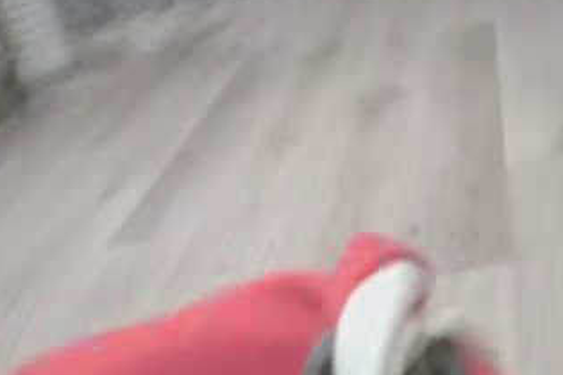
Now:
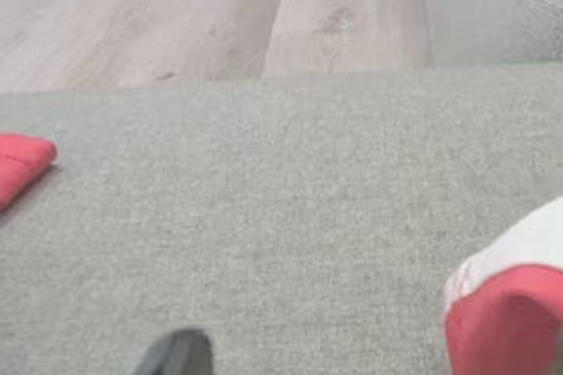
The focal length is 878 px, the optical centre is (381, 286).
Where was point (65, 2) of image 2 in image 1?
[290, 161]
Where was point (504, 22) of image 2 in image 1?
out of view
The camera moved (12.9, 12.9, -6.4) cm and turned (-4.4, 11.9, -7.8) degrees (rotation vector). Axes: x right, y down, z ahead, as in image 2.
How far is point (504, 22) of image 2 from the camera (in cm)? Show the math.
Same point in image 1: out of view, so can't triangulate
Depth by eye ≈ 61.2 cm
